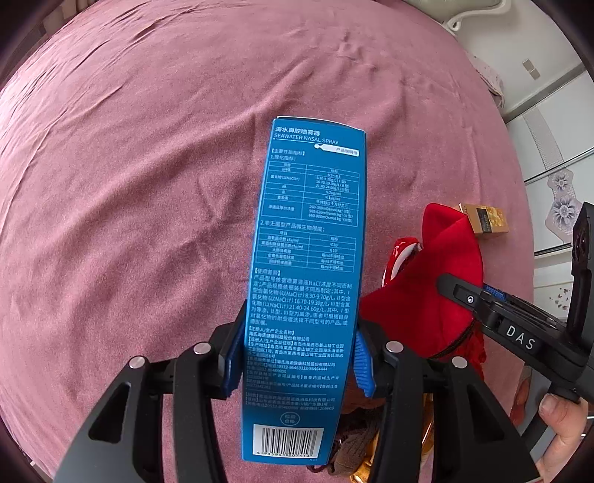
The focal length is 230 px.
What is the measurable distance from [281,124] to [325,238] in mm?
56

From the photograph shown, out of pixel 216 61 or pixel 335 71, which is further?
pixel 335 71

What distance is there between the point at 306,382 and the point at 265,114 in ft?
0.713

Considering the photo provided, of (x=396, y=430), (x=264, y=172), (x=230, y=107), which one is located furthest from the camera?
(x=230, y=107)

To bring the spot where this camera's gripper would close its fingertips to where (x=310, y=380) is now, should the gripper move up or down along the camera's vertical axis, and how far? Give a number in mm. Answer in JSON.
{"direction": "down", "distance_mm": 20}

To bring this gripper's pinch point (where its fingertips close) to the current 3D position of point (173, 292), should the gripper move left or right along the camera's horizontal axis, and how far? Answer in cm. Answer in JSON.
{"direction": "left", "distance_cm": 9.0}

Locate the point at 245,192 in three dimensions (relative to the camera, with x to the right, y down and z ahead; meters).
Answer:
(-0.042, -0.045, 0.174)

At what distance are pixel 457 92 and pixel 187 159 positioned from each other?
592mm

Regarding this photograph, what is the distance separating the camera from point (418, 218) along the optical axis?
21.7cm

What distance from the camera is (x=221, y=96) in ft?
0.606

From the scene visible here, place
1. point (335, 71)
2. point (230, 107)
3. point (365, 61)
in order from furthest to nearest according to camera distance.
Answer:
1. point (365, 61)
2. point (335, 71)
3. point (230, 107)

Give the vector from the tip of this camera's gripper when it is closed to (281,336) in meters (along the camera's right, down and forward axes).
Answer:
(-0.006, 0.000, -0.045)

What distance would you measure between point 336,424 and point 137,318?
0.489 feet

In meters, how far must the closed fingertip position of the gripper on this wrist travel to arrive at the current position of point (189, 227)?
0.100

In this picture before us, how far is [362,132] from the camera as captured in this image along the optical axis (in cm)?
9.7

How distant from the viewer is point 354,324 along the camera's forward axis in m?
0.089

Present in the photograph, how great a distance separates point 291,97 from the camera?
0.670 feet

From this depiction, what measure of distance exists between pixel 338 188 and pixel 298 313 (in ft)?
0.177

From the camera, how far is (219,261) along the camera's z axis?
160 mm

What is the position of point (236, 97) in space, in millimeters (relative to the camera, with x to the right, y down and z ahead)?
(-62, -152, 189)

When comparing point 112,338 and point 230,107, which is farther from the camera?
point 230,107

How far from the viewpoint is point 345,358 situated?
0.286ft

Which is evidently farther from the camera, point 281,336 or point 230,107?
point 230,107

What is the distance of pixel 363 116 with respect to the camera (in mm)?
224

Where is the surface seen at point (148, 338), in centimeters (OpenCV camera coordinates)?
(-11.0, 6.6, 13.2)

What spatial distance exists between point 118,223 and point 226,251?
0.097 meters

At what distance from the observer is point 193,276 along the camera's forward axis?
5.99 inches
